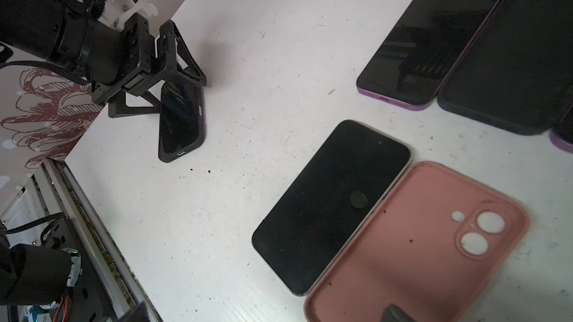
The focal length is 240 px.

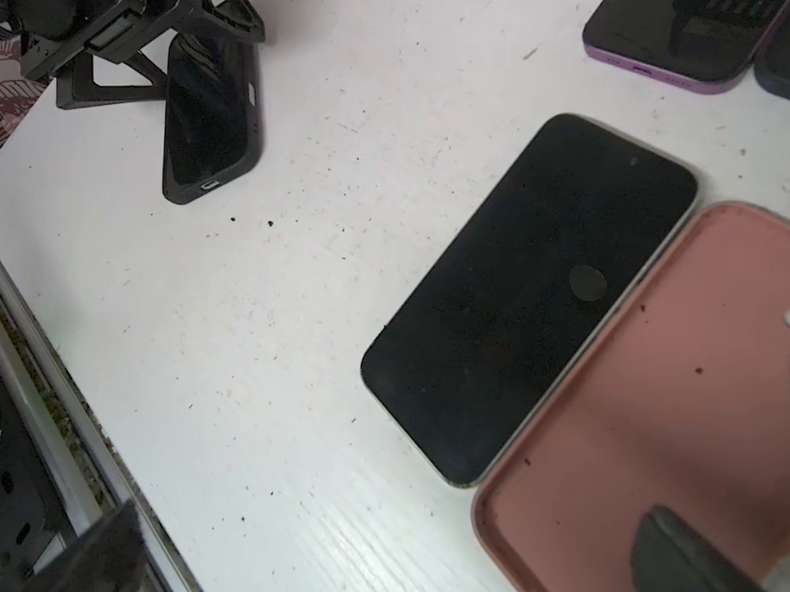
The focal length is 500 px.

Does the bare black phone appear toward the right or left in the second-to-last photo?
Left
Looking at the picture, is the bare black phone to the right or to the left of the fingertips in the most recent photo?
Left
